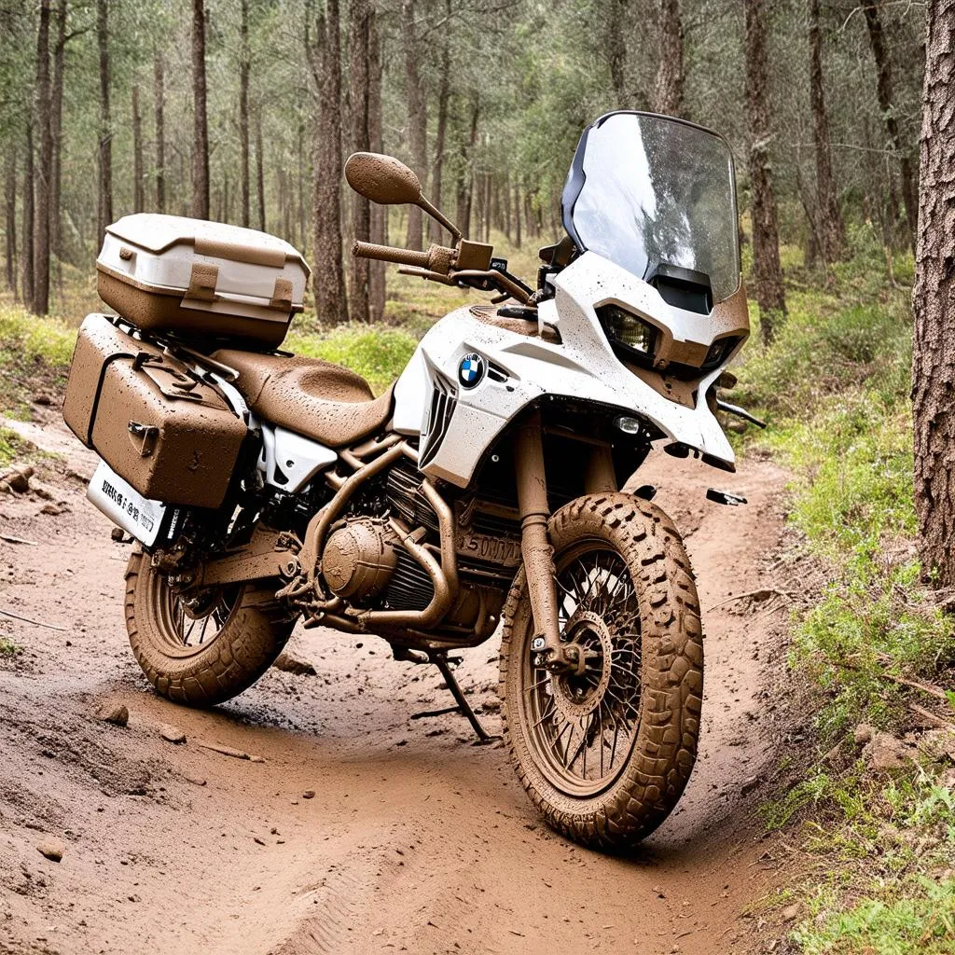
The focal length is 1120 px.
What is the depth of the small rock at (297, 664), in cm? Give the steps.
Endpoints: (275, 658), (316, 674)
Actual span: about 26.3 cm
Span in pixels = sqrt((316 - 275)^2 + (674 - 658)^2) = 44 px
Depth = focal length * actual span / span in pixels = 1120 * 26.3 / 44 = 669.5 cm
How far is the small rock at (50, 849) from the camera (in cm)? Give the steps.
Endpoints: (37, 848), (64, 848)
Actual span: about 8.0 cm
Span in pixels = 64 - 37 = 27 px
Depth = focal length * actual span / span in pixels = 1120 * 8.0 / 27 = 331.9 cm
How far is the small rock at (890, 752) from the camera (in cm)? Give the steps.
Endpoints: (862, 752), (911, 752)
Actual span: about 15.8 cm
Span in pixels = 911 - 862 = 49 px
Depth = focal length * actual span / span in pixels = 1120 * 15.8 / 49 = 361.1 cm
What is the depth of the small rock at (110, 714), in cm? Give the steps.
Endpoints: (96, 714), (129, 714)
Actual span: about 13.9 cm
Span in pixels = 129 - 96 = 33 px
Depth = focal length * actual span / span in pixels = 1120 * 13.9 / 33 = 471.8 cm
